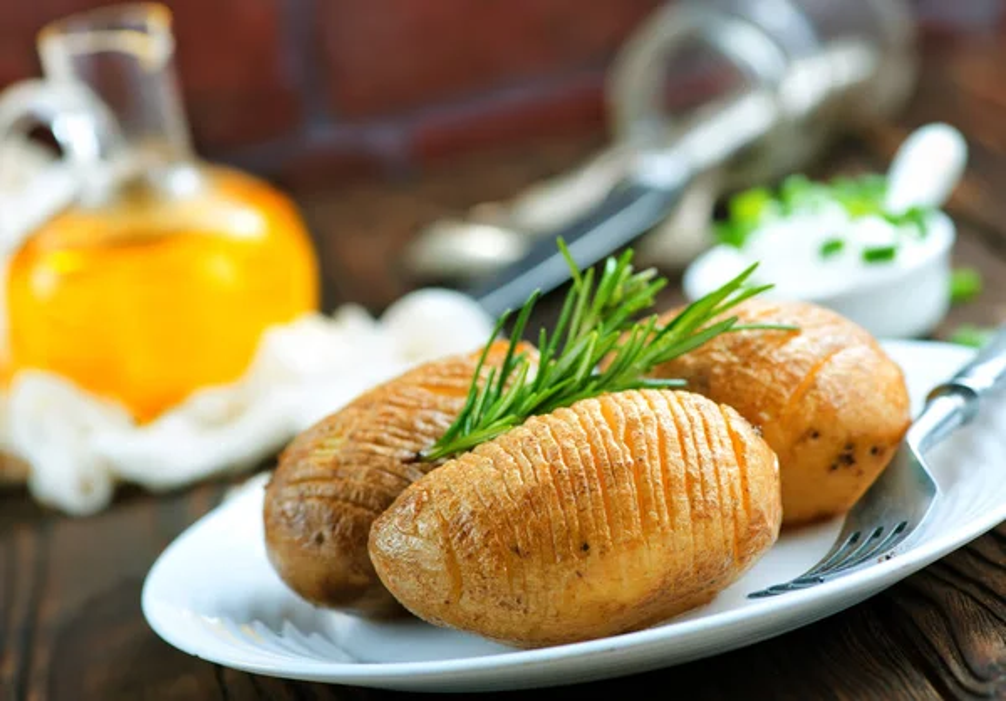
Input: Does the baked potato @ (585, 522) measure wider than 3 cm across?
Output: Yes.
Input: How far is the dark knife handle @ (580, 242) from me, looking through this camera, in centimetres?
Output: 74.7 cm.
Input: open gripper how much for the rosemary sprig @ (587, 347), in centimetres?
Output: 3.7 cm.
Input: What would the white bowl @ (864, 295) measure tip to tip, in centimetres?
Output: 8.3 cm.
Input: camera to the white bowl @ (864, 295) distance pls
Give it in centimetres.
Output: 64.8 cm.
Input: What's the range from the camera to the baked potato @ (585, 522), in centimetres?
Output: 45.1 cm.
